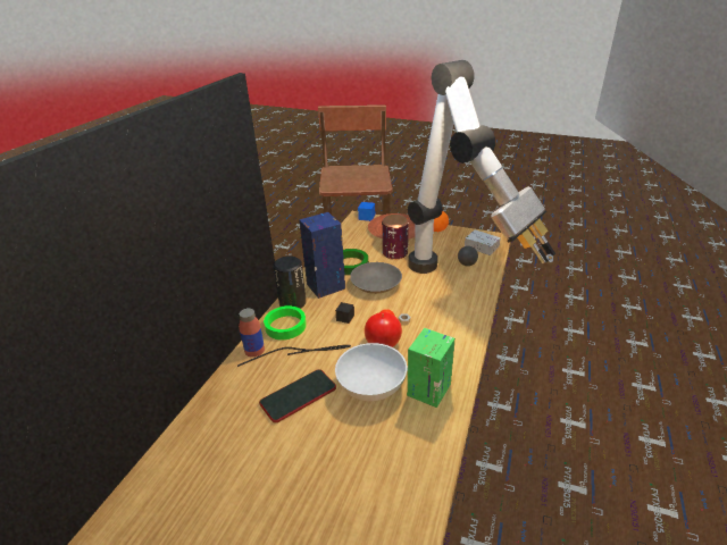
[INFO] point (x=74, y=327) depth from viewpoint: 3.7 ft
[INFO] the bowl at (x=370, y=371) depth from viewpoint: 3.3 ft
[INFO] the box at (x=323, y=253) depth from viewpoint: 3.9 ft
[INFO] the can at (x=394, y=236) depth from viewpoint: 4.4 ft
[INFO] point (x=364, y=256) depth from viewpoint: 4.5 ft
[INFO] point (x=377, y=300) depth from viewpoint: 4.0 ft
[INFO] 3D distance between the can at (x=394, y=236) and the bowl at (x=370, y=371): 1.5 ft
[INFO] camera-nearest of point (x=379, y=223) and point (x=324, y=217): Point (x=324, y=217)
